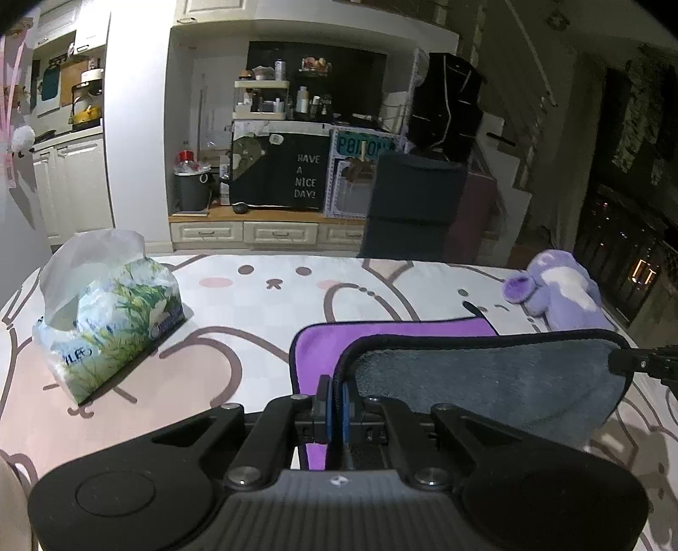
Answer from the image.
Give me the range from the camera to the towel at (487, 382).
190 mm

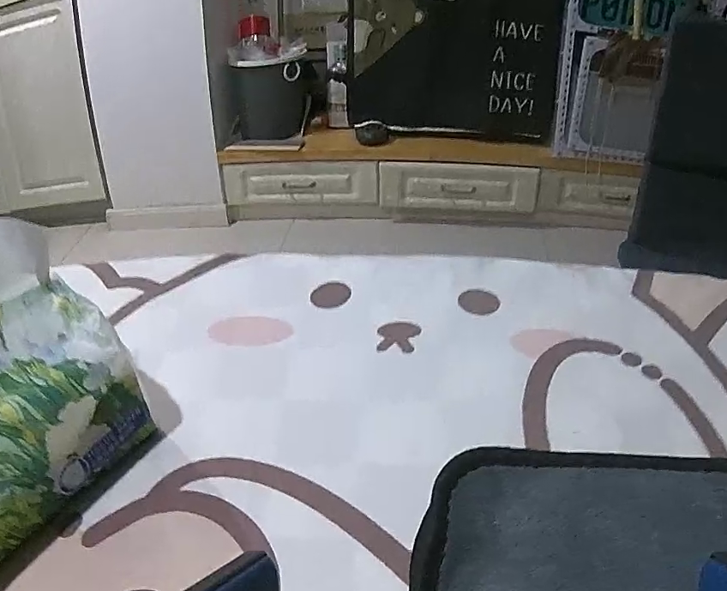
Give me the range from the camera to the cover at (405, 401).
307 mm

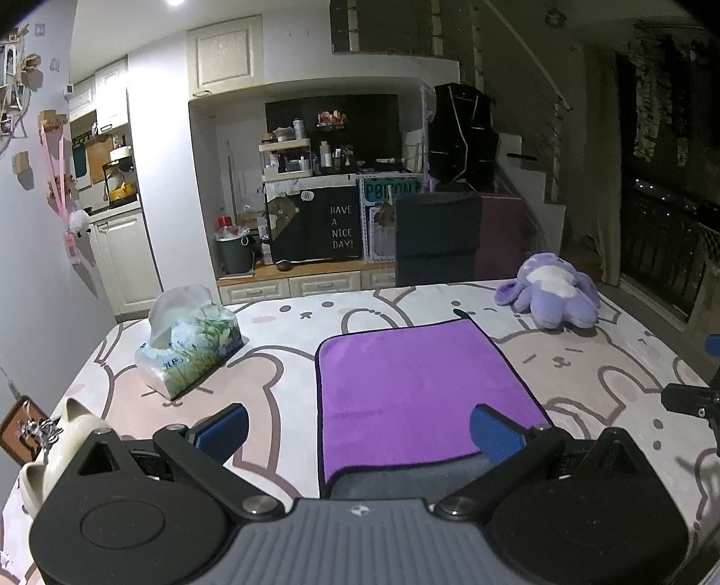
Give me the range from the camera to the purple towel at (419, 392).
446 mm

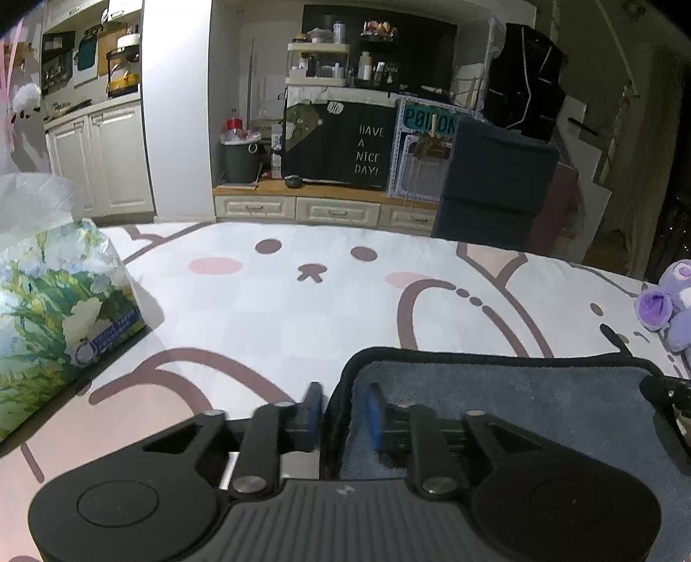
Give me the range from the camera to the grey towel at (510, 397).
175 mm

